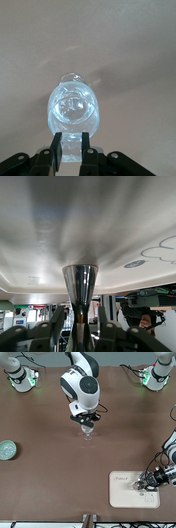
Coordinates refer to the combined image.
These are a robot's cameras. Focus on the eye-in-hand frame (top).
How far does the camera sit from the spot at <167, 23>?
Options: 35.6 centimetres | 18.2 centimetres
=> 35.6 centimetres
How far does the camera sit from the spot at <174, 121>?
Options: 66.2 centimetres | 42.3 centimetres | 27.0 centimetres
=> 42.3 centimetres
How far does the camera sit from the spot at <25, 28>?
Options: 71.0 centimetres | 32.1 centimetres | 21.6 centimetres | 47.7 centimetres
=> 32.1 centimetres
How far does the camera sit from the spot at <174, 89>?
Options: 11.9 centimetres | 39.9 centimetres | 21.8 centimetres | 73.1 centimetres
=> 39.9 centimetres
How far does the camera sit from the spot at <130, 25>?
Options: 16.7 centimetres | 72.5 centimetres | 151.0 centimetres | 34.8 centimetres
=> 34.8 centimetres
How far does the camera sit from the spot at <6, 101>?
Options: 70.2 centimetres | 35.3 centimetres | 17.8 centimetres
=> 35.3 centimetres
